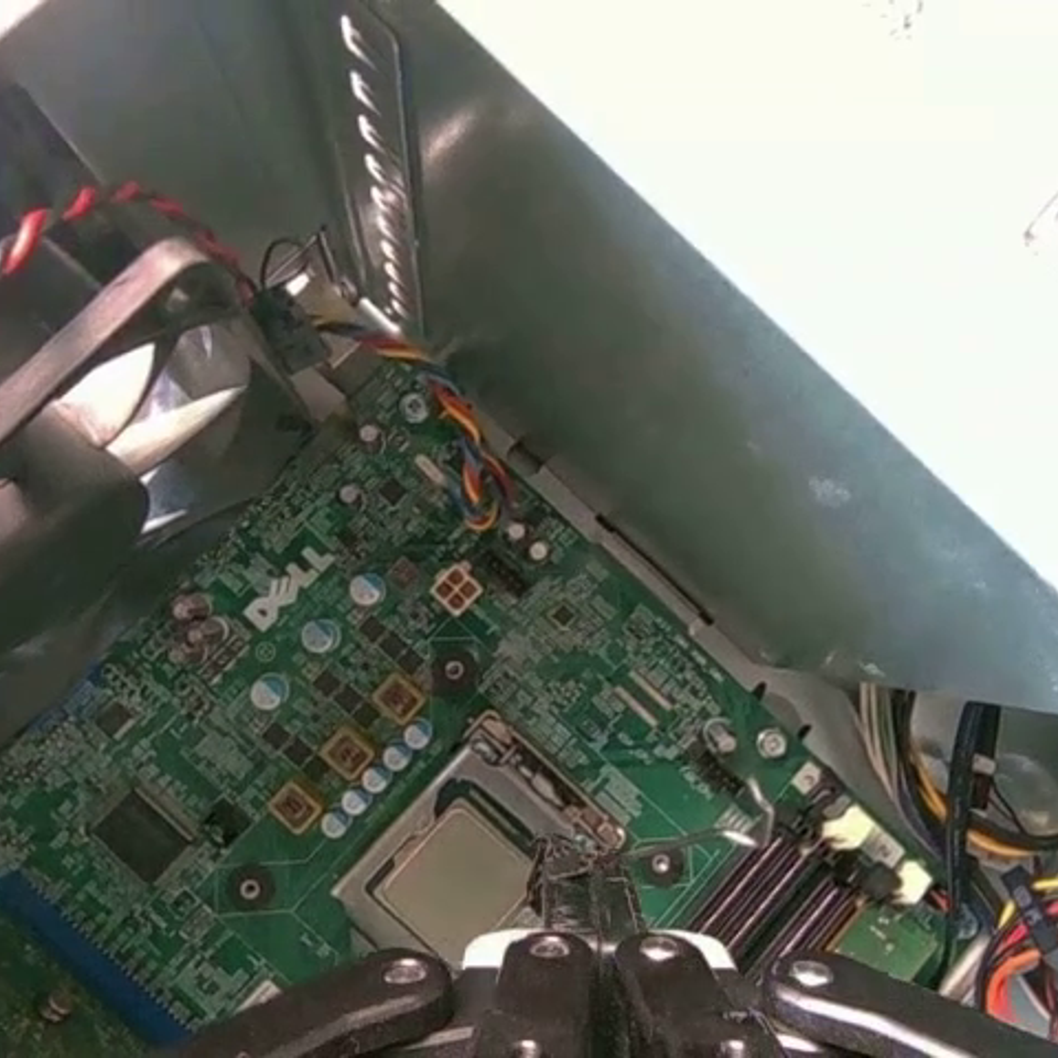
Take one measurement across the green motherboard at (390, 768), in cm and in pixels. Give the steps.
True span ≈ 16.6 cm
Opposite edges: (133, 1004), (617, 562)
Span in pixels = √((617 - 133)² + (1004 - 562)²) = 655 px
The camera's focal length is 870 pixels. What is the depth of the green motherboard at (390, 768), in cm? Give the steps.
Distance from the camera = focal length × true span / span in pixels = 870 × 16.6 / 655 = 22.0 cm
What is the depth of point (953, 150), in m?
0.102
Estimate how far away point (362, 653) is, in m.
0.230
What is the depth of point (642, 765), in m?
0.236
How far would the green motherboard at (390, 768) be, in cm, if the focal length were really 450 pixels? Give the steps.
Distance from the camera = focal length × true span / span in pixels = 450 × 16.6 / 655 = 11.4 cm
